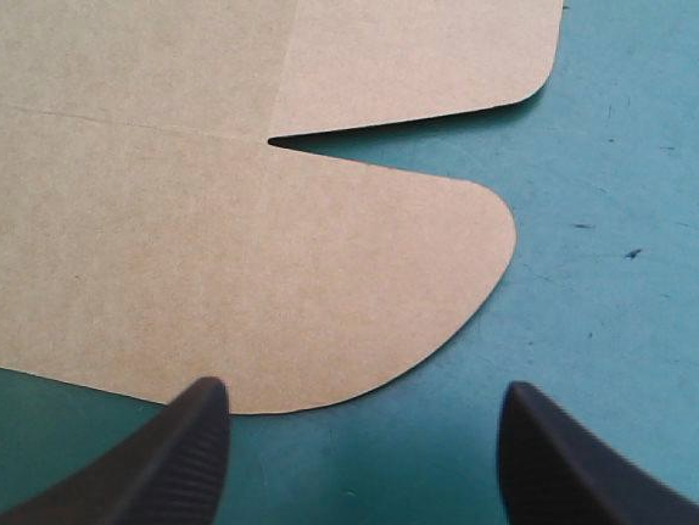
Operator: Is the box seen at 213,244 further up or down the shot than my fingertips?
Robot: up
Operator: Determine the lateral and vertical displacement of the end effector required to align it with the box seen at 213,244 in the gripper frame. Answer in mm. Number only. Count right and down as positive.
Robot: -55, -1
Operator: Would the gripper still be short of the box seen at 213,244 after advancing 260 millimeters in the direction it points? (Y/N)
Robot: N
